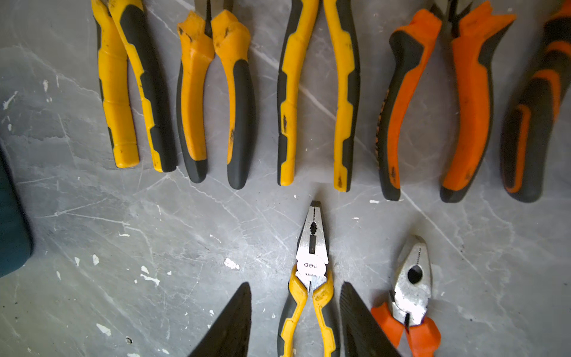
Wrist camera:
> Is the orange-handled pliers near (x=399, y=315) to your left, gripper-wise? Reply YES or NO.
NO
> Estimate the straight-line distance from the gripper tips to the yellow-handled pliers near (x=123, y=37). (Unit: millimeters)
193 millimeters
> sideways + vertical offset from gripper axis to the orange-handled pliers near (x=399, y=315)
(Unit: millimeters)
74 millimeters to the right and 52 millimeters down
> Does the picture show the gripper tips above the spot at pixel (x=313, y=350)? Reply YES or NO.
YES
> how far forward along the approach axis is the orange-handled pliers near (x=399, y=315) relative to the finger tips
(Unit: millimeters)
23 millimeters
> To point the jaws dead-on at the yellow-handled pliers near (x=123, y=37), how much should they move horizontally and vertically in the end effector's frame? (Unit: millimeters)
120 millimeters to the left and 108 millimeters up
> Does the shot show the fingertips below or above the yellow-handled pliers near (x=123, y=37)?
below
